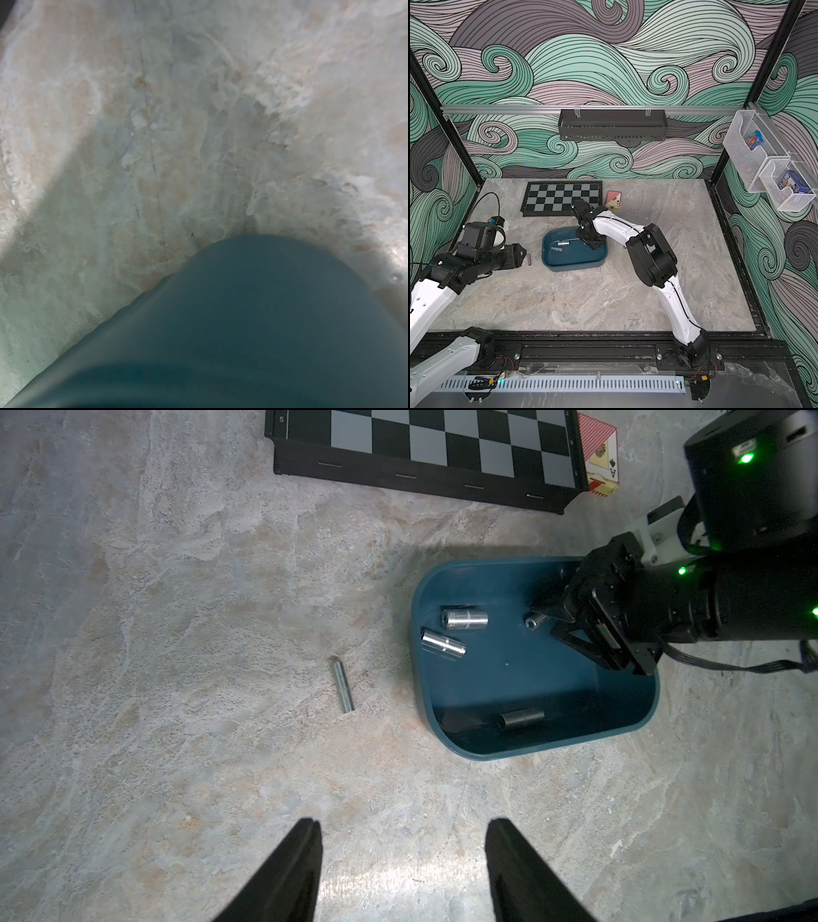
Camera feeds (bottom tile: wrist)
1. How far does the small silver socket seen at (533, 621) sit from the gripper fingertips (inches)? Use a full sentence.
The gap from the gripper tips to the small silver socket seen at (533, 621) is around 11.4 in.
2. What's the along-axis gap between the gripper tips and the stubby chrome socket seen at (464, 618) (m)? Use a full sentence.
Along the gripper's pointing direction, the stubby chrome socket seen at (464, 618) lies ahead of the fingertips by 0.228 m.
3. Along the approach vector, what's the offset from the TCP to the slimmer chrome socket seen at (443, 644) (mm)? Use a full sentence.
Along the tool axis, the slimmer chrome socket seen at (443, 644) sits beyond the tool tip by 213 mm.
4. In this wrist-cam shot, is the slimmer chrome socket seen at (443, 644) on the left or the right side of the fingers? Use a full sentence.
Relative to the gripper, the slimmer chrome socket seen at (443, 644) is on the right.
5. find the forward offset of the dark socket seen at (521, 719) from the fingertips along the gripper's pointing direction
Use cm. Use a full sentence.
Ignoring sideways offset, the dark socket seen at (521, 719) is ahead of the fingertips along the tool axis by 18.0 cm.
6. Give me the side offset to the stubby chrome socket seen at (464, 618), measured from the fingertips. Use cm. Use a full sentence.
The arm's lateral step to align the jaws with the stubby chrome socket seen at (464, 618) is 6.3 cm to the right.
